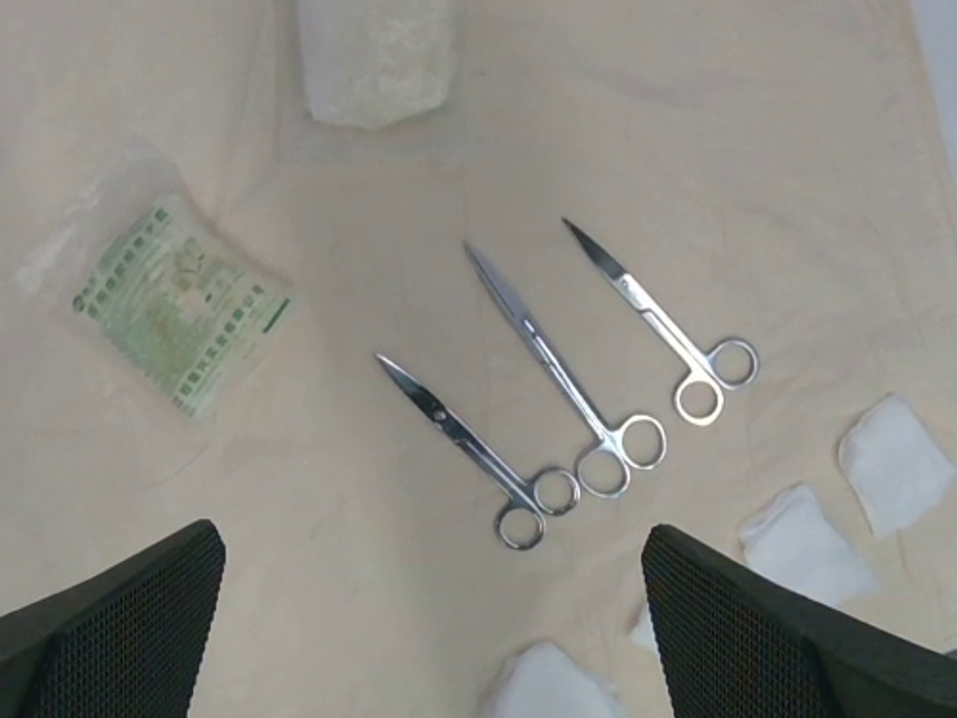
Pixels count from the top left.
Q: Working leftmost-first in the camera view, which should be grasped before the other, the scissors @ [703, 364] or the green printed packet @ [171, 297]?
A: The green printed packet
Q: A robot computes the horizontal offset from the scissors to the thin metal instrument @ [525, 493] in image pixels, with x increasing rightward. Is that offset positive or negative?
A: Negative
Q: Would pushing the thin metal instrument away from the green printed packet @ [171, 297] send it rightward in this image?
A: Yes
